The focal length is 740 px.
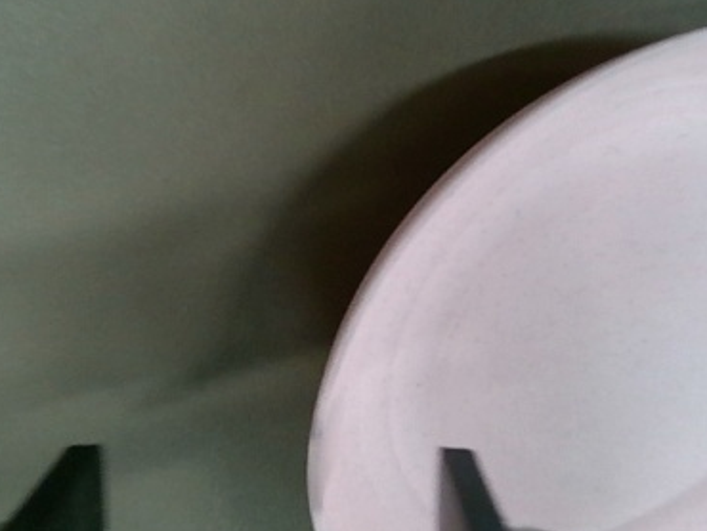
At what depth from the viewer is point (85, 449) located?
0.152m

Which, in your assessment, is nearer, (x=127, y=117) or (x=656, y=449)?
(x=127, y=117)

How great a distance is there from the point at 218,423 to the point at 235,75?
3.57 inches

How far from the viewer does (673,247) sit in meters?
0.197

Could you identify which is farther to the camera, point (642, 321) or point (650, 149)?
point (642, 321)

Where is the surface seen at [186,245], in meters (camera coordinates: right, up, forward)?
(-0.038, 0.005, 0.169)

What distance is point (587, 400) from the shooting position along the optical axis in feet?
0.703

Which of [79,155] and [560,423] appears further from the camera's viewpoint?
[560,423]

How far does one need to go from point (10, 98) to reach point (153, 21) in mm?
33

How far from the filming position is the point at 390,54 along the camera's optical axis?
0.159 meters

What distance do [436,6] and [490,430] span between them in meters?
0.117

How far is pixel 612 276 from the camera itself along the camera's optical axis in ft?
0.645

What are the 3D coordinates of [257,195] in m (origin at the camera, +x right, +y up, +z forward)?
(-0.022, 0.016, 0.167)

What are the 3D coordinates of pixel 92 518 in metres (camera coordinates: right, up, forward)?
(-0.054, -0.053, 0.153)

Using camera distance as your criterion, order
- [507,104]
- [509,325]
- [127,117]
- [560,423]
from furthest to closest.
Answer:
[560,423] → [509,325] → [507,104] → [127,117]

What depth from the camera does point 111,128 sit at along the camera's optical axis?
0.500 feet

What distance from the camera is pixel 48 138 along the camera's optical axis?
0.493 ft

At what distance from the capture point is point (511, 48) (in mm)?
165

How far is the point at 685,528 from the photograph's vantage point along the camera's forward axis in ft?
0.797

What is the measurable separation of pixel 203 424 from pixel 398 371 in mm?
52

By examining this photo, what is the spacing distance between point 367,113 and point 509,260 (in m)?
0.053

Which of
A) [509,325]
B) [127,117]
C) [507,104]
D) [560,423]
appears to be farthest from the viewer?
[560,423]

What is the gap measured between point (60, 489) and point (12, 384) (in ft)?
0.158
